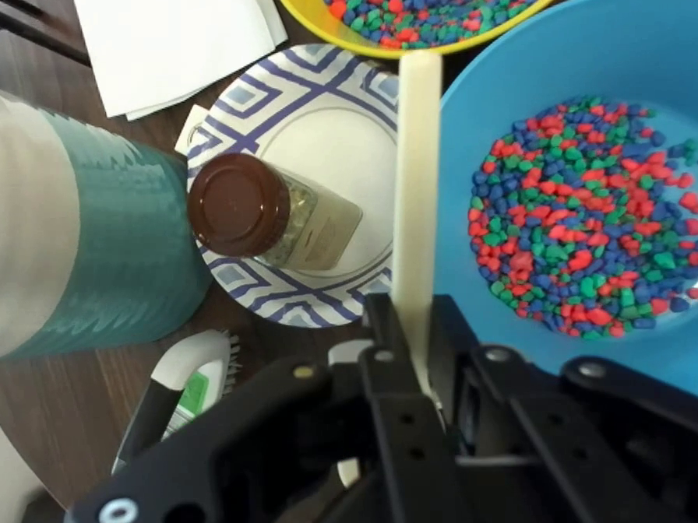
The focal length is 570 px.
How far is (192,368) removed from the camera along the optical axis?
312 millimetres

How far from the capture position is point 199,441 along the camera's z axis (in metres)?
0.10

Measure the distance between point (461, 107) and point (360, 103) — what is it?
7.7 cm

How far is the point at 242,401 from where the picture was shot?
10.8cm

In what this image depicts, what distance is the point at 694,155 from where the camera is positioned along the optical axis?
0.28m

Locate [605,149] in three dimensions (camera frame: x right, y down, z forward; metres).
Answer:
(0.126, -0.056, 0.292)

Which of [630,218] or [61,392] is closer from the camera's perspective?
[630,218]

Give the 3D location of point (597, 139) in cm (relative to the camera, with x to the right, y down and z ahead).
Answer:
(12.3, -6.1, 29.4)

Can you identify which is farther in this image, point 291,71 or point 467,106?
point 291,71

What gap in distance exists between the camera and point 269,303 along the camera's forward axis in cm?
31.6

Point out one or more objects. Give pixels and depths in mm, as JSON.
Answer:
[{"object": "brush", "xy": [199, 361], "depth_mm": 316}, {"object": "yellow bowl", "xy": [299, 2], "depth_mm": 290}, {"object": "paper plate", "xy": [343, 146], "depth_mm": 338}, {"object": "spice jar", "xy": [240, 204], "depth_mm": 238}]

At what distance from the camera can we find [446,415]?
0.14m

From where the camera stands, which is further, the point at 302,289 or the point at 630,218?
the point at 302,289

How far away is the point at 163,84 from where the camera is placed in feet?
1.20

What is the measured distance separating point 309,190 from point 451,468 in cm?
19.2

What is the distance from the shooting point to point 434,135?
0.494 feet

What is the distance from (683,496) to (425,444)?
53mm

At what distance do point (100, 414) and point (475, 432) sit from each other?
0.34 metres
